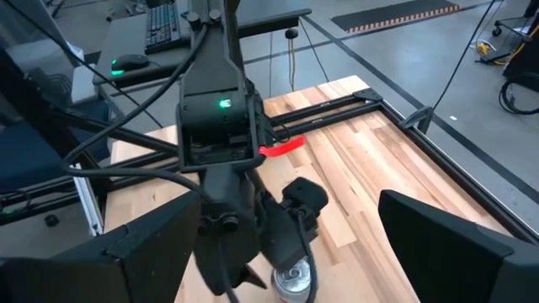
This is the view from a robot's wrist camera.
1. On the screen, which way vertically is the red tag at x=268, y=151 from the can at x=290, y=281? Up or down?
Up.
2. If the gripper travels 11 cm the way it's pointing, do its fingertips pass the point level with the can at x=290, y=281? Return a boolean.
False
